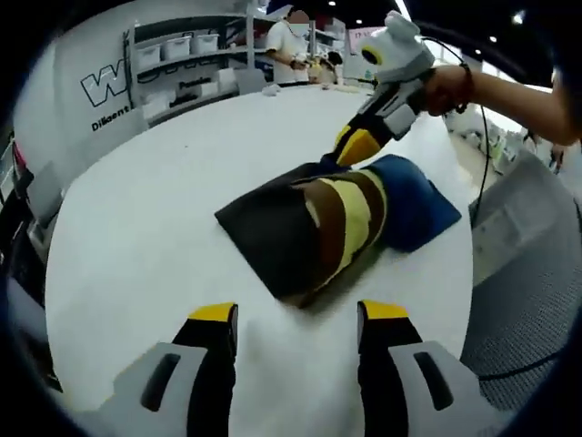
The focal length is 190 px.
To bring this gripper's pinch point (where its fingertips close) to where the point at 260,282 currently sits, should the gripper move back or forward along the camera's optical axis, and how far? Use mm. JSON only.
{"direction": "forward", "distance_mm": 37}

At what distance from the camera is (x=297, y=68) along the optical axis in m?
1.25

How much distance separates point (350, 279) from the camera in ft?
0.53

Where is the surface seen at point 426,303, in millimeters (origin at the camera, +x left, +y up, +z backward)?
(-123, -80, -137)

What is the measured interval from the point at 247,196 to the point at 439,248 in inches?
9.09

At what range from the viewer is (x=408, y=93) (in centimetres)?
13.5

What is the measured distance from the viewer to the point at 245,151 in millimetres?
351

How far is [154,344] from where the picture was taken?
0.351 feet

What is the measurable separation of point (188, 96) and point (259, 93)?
1299 mm

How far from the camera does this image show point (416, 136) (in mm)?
474

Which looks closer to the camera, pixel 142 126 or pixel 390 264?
pixel 390 264

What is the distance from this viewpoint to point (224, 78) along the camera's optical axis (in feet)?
5.99

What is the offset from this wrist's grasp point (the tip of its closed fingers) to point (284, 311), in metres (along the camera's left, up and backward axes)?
(0.006, -0.025, -0.018)

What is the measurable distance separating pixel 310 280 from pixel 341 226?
4.2cm

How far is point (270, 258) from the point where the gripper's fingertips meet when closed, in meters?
0.04

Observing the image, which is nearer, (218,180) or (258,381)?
(258,381)

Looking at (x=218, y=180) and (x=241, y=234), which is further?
(x=218, y=180)

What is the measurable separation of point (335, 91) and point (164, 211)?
1.31m

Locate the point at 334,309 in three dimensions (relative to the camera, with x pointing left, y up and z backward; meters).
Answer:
(-0.032, -0.075, -0.143)

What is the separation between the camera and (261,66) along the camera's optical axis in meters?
2.62

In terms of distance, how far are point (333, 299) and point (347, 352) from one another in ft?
0.16

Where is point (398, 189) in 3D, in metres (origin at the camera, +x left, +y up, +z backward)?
(-0.100, 0.027, -0.167)

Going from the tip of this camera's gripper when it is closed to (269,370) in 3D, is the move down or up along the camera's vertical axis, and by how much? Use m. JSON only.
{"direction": "down", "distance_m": 0.060}

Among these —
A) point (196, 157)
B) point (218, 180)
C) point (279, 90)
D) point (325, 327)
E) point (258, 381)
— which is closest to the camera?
point (258, 381)

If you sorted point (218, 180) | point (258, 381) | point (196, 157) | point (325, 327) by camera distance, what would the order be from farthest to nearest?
point (196, 157) → point (218, 180) → point (325, 327) → point (258, 381)

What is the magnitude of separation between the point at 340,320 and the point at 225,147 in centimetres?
37.4

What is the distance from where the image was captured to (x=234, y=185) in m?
0.27
